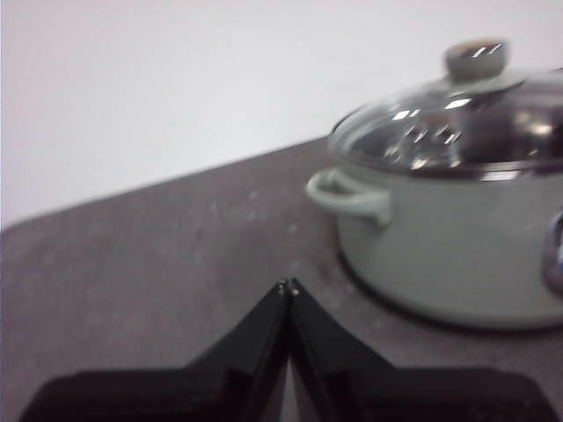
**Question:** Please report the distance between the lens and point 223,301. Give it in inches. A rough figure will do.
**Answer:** Approx. 16 in.

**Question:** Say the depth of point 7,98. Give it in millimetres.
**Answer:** Approx. 665 mm.

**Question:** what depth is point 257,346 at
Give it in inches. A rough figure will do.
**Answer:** Approx. 3 in.

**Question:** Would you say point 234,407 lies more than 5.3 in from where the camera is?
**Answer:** No.

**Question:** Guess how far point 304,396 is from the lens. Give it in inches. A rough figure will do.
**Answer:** Approx. 4 in.

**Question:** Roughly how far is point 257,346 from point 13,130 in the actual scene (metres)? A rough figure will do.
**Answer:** Approx. 0.77 m.

